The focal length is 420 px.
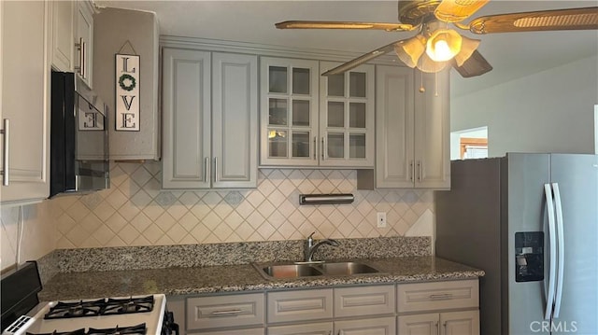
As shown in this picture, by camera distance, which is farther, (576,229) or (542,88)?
(542,88)

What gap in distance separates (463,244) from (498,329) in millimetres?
572

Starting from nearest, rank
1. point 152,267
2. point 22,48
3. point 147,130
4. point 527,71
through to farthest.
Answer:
1. point 22,48
2. point 147,130
3. point 152,267
4. point 527,71

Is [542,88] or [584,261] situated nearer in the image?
[584,261]

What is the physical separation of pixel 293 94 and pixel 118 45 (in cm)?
108

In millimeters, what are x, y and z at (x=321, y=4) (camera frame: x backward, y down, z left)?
(-2049, -806, -113)

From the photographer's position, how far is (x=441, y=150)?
295 centimetres

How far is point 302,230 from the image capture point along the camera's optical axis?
298 cm

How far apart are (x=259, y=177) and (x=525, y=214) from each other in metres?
1.71

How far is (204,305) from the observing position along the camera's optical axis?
2.22 meters

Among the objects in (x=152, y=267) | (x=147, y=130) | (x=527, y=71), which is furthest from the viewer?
(x=527, y=71)

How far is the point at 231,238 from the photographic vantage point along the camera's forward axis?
283cm

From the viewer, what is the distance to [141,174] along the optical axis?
268cm

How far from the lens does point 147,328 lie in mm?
1558

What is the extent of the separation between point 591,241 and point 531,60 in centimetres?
133

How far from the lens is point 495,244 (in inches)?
102

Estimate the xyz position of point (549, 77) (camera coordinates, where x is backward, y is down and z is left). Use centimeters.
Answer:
(-329, -71, -199)

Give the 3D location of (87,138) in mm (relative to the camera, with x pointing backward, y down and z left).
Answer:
(-1614, -113, 822)

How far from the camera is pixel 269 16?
2211mm

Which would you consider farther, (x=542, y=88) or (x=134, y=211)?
(x=542, y=88)

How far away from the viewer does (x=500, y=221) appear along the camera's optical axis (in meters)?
2.56

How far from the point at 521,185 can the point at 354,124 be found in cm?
110

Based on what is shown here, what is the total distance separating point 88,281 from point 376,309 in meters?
1.66
